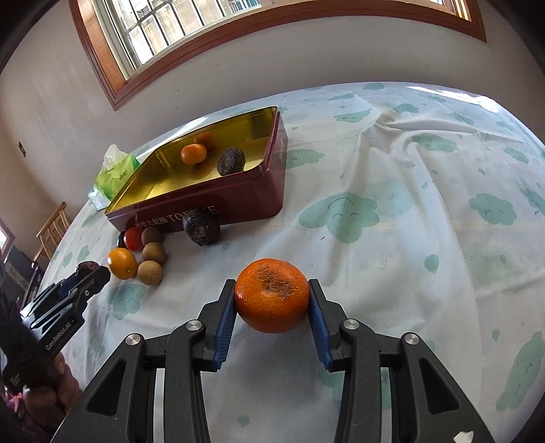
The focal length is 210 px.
From where the picture was taken, point (160, 97) is about 615 millimetres away.
The actual distance between point (160, 97) and point (307, 154) is close to 746 millimetres.
Point (209, 337) and point (126, 272) sit about 168 millimetres from each other.
Of point (209, 337) and point (213, 98), the one in front from the camera's view is point (209, 337).
The z-distance from the camera to point (126, 272) is 178 millimetres.
